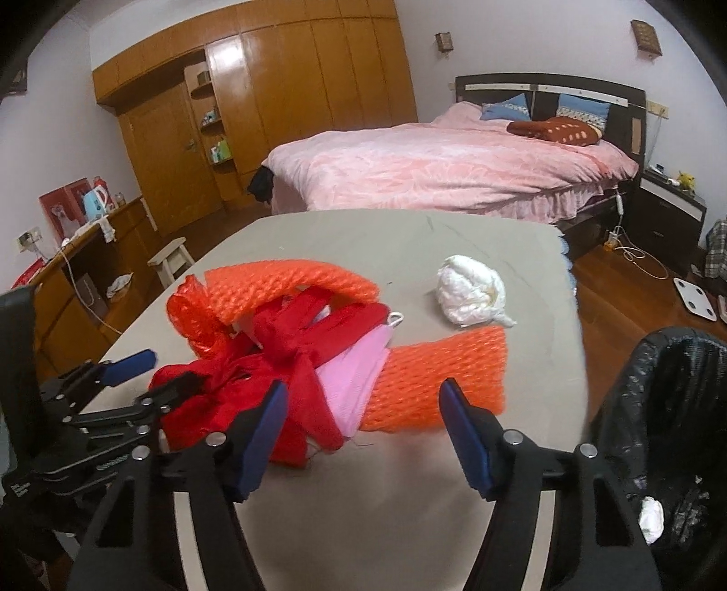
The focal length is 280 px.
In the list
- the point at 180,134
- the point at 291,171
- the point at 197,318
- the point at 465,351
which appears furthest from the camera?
the point at 180,134

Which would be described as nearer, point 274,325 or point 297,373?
point 297,373

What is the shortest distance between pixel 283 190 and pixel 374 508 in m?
1.29

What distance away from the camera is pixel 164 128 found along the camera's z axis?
7.188 feet

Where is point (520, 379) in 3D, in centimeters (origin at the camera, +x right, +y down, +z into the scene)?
(10.9, 4.9, 17.0)

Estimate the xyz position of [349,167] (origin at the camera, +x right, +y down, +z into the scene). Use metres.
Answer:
(-0.037, -0.368, 0.652)

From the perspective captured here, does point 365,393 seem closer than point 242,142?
Yes

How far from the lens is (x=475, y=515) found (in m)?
0.11

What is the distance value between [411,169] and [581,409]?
2.139 feet

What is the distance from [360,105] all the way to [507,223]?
3.27 meters

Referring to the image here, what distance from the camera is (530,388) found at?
16.3 cm

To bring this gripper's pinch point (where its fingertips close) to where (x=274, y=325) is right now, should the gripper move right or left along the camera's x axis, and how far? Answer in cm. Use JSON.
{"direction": "left", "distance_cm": 6.3}

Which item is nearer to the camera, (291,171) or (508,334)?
(508,334)

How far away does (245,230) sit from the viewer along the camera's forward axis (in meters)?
0.52

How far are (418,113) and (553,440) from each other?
153.93 inches

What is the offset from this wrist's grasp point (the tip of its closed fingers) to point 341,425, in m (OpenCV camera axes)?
(-0.014, 0.028, 0.017)

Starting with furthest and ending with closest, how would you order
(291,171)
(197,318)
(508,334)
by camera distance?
(291,171)
(508,334)
(197,318)

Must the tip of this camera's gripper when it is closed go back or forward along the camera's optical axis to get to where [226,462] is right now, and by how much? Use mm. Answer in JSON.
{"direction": "back", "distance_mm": 63}

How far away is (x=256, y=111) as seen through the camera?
7.369 feet

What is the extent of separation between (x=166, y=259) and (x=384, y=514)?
1.94 metres

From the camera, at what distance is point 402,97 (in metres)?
2.77

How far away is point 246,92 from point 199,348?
316.2cm

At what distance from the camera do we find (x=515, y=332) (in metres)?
0.20

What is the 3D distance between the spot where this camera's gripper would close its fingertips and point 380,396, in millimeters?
37

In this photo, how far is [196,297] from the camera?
18.1 centimetres

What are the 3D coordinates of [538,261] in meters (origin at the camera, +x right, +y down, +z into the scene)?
(0.199, -0.056, 0.271)

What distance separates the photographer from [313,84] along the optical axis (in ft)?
7.56
